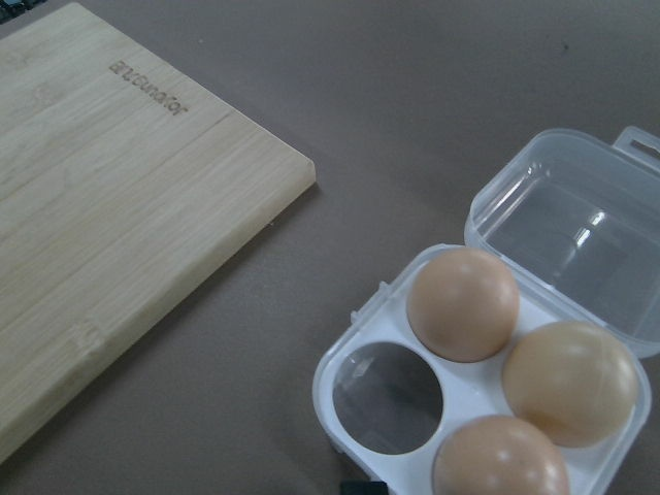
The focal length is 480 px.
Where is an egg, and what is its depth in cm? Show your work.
Location: (464, 298)
Opposite edges: (443, 356), (485, 251)
Apparent span = √((485 - 443)² + (356 - 251)²) = 113 px
Physical span ≈ 4.4 cm
Distance = focal length · physical span / apparent span = 480 · 4.4 / 113 = 18.7 cm
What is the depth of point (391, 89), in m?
0.322
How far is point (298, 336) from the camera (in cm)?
23.0
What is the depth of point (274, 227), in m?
0.264
